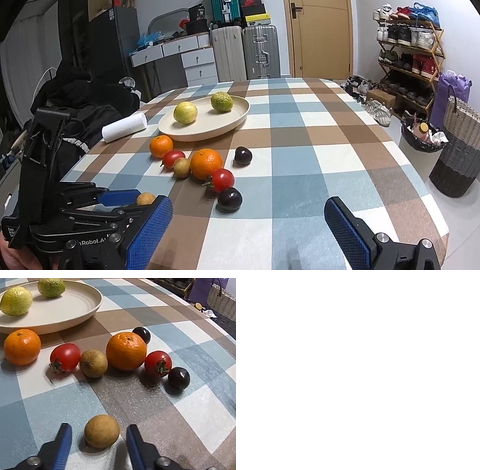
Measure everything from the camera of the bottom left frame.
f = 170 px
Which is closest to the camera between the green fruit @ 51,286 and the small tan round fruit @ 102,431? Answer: the small tan round fruit
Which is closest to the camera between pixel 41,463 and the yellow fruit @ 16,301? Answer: pixel 41,463
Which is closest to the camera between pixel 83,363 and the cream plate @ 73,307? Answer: pixel 83,363
